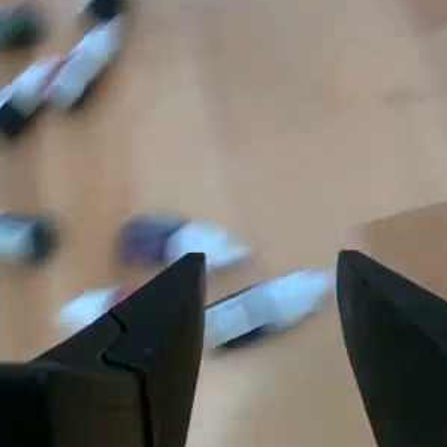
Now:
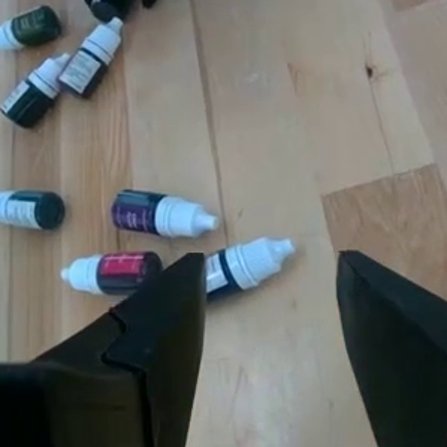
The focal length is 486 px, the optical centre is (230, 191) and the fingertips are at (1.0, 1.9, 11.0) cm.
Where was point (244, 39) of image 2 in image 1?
[259, 57]
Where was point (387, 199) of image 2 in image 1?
[426, 230]
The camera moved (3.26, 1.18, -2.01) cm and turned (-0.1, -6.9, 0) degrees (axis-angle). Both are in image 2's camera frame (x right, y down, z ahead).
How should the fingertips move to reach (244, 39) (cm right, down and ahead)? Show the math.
In image 1: (259, 57)
Lens distortion: small
Corrected for the turn = (259, 57) rotated by (0.1, 6.9, 0) degrees = (318, 54)
Shift in x = 318 - 244 = 74 px
Pixels from centre = 318 - 230 = 88 px
Depth = (focal length × move right - pixels from centre × move ahead) / shift = (486 × 3.26 - 88 × (-2.01)) / 74 = (1584.36 - (-176.88)) / 74 = 1761.24 / 74 = 23.8 cm
Right of the camera = (x - centre x) × depth / focal length = (244 - 230) × 23.8 / 486 = 0.7 cm
Down from the camera = (y - centre y) × depth / focal length = (39 - 191) × 23.8 / 486 = -7.4 cm
Offset = (right, down, depth) - fingertips = (0.7, -7.4, 23.8) - (1.0, 1.9, 11.0) = (-0.3, -9.3, 12.8) cm
Would the fingertips close on that exact spot? no
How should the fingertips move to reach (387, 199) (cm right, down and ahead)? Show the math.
In image 1: (426, 230)
Lens distortion: small
Corrected for the turn = (426, 230) rotated by (0.1, 6.9, 0) degrees = (498, 231)
Shift in x = 498 - 387 = 111 px
Pixels from centre = 498 - 230 = 268 px
Depth = (focal length × move right - pixels from centre × move ahead) / shift = (486 × 3.26 - 268 × (-2.01)) / 111 = (1584.36 - (-538.68)) / 111 = 2123.04 / 111 = 19.1 cm
Right of the camera = (x - centre x) × depth / focal length = (387 - 230) × 19.1 / 486 = 6.2 cm
Down from the camera = (y - centre y) × depth / focal length = (199 - 191) × 19.1 / 486 = 0.3 cm
Offset = (right, down, depth) - fingertips = (6.2, 0.3, 19.1) - (1.0, 1.9, 11.0) = (5.2, -1.6, 8.1) cm
Would the fingertips close on that exact spot? no
